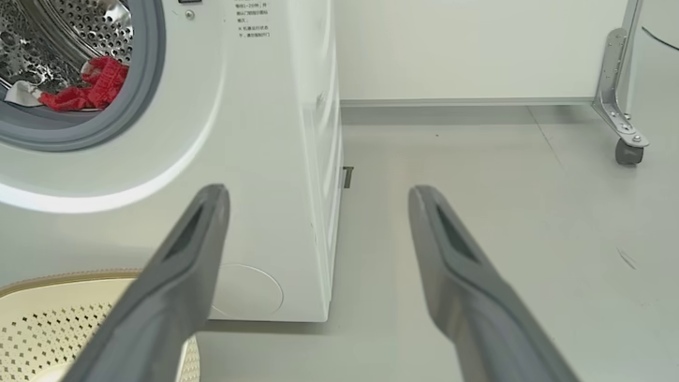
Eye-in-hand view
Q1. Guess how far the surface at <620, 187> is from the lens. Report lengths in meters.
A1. Roughly 0.890 m.

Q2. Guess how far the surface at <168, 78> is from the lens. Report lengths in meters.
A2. Roughly 0.443 m.

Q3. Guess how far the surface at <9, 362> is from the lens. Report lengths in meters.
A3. Roughly 0.538 m.

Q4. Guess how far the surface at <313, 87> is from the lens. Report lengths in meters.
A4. Roughly 0.482 m.

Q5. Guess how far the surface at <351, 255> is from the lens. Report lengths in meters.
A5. Roughly 0.767 m.

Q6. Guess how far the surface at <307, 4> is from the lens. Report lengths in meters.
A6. Roughly 0.442 m.

